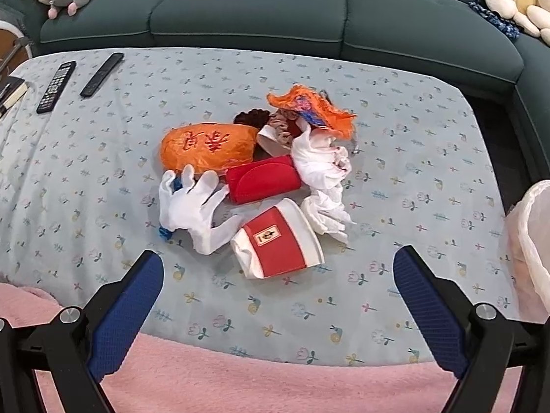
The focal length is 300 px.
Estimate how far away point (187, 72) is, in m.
0.590
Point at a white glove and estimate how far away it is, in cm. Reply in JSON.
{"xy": [189, 209], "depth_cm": 35.2}
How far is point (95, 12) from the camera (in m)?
1.006
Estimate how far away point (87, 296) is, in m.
0.305
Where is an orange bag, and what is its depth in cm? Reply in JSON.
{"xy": [210, 147], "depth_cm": 41.1}
